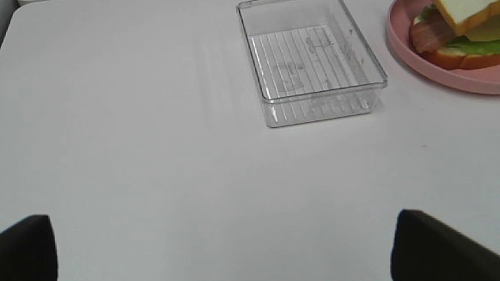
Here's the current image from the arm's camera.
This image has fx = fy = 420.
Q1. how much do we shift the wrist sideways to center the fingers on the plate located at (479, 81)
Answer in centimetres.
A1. Right by 28.2 centimeters.

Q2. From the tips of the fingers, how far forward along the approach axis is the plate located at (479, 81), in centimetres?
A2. Roughly 34.6 centimeters.

